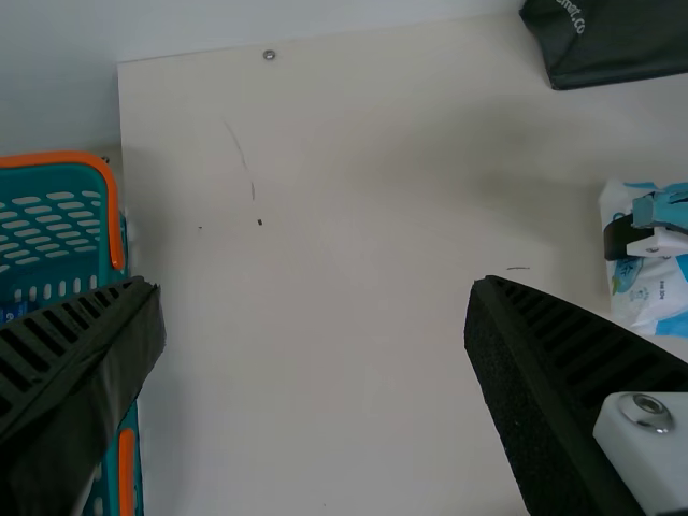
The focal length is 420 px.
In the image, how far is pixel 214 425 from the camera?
35.2 centimetres

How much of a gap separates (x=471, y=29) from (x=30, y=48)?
19.19 inches

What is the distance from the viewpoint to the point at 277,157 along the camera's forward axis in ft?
1.436

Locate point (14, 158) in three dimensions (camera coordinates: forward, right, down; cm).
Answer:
(38.0, -30.2, -8.5)

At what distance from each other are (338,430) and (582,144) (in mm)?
390

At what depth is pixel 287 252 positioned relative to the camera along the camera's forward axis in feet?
1.327

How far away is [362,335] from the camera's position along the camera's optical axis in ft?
1.248

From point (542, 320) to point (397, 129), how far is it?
39.0cm

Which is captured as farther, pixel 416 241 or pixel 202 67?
pixel 202 67

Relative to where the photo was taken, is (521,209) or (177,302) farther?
(521,209)

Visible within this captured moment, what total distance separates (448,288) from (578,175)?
0.194 meters

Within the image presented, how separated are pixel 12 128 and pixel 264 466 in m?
0.508

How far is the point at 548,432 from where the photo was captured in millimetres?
71

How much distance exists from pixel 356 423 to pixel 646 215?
0.277 meters

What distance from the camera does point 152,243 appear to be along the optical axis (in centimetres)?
40.3

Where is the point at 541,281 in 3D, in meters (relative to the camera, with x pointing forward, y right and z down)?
(0.404, 0.191, 0.029)

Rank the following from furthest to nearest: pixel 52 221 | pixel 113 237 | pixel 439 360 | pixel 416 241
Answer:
pixel 52 221 → pixel 416 241 → pixel 439 360 → pixel 113 237

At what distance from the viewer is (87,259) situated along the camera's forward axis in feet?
1.757

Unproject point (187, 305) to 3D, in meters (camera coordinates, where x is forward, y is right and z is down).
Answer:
(0.384, -0.144, 0.050)

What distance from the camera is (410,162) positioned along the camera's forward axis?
0.441 m

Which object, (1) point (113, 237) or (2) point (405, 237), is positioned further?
(2) point (405, 237)

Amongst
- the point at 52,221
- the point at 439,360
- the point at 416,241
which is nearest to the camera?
the point at 439,360

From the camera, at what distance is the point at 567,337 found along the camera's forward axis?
0.088m
